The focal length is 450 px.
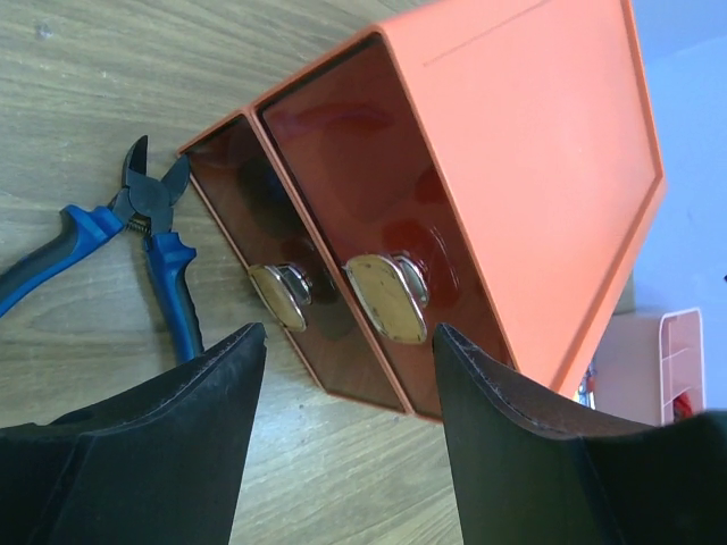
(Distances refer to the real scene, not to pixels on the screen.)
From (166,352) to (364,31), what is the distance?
0.567 feet

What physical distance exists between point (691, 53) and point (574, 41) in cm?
67.2

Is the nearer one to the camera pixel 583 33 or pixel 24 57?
pixel 24 57

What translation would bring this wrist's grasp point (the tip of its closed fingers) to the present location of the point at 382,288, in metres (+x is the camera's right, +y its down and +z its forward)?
(0.012, -0.015, 0.018)

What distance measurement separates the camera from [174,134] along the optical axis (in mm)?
223

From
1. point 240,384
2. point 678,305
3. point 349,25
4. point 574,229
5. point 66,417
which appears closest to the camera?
point 66,417

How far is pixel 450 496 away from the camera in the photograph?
36.9 centimetres

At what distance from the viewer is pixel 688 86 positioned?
27.14 inches

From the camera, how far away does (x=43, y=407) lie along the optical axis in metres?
0.18

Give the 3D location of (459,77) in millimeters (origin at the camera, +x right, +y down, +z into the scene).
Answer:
(29, -63, 139)

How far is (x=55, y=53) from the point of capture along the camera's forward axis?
0.620ft

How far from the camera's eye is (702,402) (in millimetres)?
668

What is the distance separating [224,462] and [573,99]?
0.21 m

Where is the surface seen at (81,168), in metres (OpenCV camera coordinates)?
(-0.126, -0.048, 0.194)

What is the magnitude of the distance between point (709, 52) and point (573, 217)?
71.1 cm

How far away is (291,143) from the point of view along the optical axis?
16.5 centimetres

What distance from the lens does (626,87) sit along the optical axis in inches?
10.25

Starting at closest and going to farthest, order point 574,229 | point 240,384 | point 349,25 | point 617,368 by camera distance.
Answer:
point 240,384 < point 574,229 < point 349,25 < point 617,368

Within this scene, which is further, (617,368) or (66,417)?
(617,368)

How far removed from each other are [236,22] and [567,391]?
255 millimetres

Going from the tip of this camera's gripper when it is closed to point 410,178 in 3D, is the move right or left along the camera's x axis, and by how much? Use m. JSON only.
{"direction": "right", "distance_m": 0.020}

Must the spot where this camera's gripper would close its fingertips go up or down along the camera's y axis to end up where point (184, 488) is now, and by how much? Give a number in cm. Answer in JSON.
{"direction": "down", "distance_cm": 2.1}

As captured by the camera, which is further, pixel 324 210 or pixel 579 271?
pixel 579 271

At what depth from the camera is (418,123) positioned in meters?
0.13

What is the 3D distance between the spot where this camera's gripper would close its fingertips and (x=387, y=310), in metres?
0.03

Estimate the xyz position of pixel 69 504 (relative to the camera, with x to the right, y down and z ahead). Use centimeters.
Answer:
(-3.8, 2.9, 5.6)

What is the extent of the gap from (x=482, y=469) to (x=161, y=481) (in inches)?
2.37
